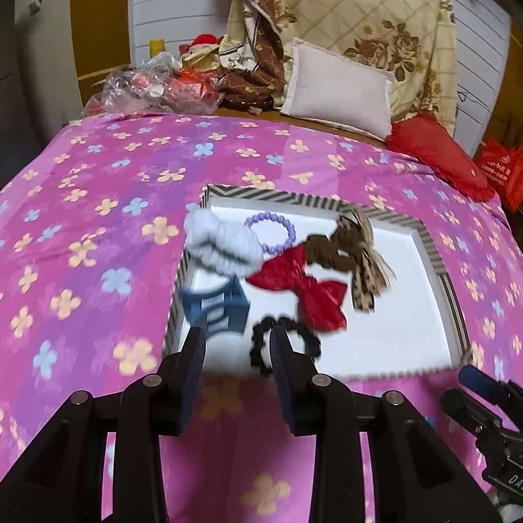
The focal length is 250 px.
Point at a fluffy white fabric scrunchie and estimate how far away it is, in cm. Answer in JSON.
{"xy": [228, 248], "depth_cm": 23.0}
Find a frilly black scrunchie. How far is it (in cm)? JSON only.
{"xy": [313, 344], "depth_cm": 21.0}
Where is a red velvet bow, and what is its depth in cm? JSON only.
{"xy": [281, 273], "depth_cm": 25.1}
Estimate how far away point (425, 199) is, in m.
0.410
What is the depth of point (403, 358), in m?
0.214
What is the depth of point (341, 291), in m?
0.242
